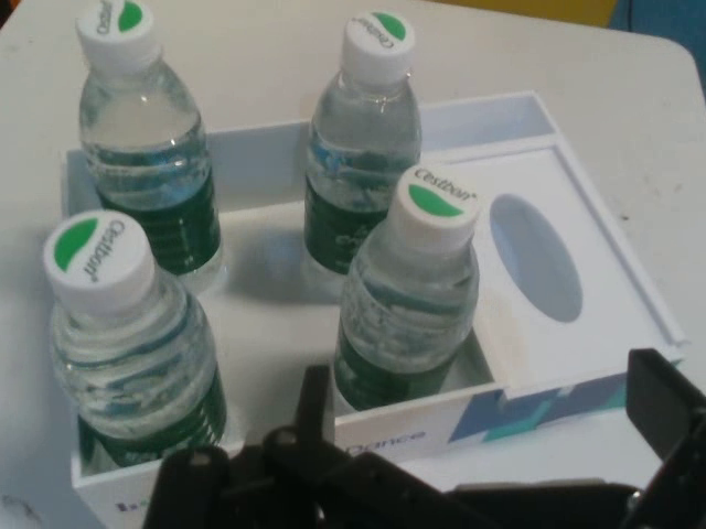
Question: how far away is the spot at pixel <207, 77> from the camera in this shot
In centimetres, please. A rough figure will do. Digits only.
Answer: 54

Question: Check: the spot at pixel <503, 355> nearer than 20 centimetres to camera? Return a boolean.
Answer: false

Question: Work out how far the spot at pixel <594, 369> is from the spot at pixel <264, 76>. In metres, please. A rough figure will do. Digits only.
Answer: 0.35

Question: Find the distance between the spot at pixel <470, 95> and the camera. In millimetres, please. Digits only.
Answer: 553

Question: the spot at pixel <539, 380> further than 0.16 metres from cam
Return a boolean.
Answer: true

